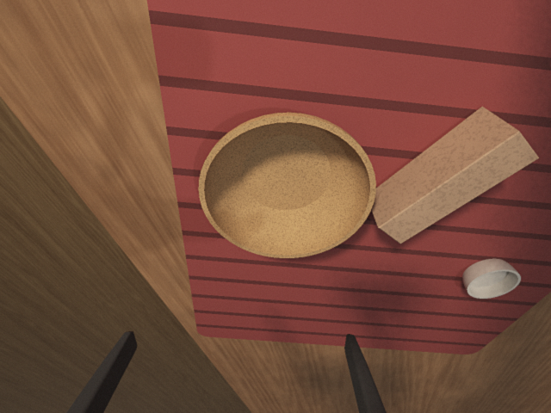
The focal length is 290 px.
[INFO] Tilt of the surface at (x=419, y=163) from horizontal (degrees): 90°
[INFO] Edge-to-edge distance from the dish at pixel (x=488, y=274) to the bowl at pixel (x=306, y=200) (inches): 6.5 inches
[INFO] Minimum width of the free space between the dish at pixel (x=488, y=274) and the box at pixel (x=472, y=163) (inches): 5.1 inches
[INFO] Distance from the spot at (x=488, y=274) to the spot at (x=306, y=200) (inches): 8.9 inches
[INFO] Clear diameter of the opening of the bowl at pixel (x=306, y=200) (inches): 4.8 inches
